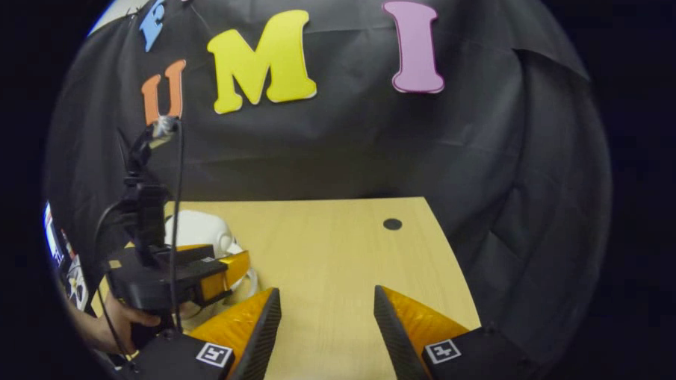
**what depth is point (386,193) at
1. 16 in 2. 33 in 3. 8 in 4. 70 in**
2

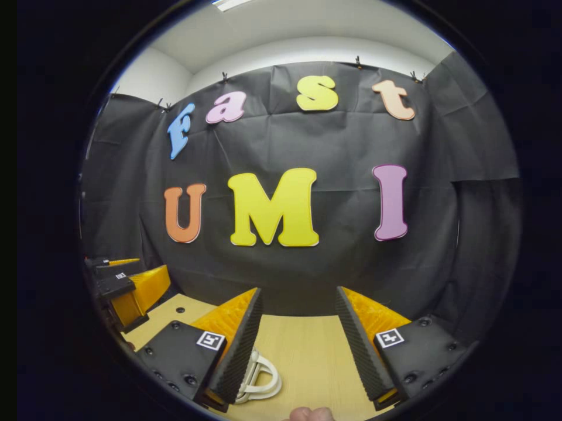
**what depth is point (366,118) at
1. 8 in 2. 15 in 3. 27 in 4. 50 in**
3

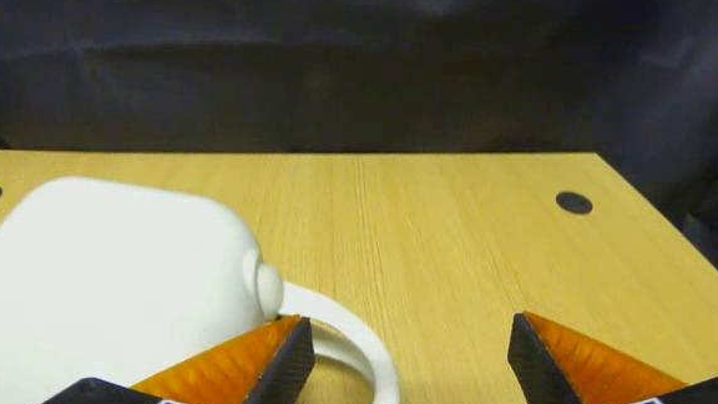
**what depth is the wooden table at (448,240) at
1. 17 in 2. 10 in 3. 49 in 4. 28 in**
1

